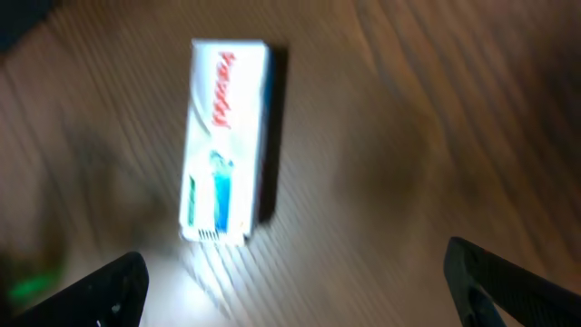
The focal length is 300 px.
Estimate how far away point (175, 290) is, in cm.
22.5
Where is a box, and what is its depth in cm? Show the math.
Location: (231, 78)
Opposite edges: (217, 241), (233, 41)
Span in pixels = sqrt((233 - 217)^2 + (241 - 41)^2) = 201 px
Real span: about 12.6 cm
Depth = focal length * real span / span in pixels = 300 * 12.6 / 201 = 18.8 cm
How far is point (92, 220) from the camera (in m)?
0.24
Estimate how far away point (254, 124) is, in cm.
18.0
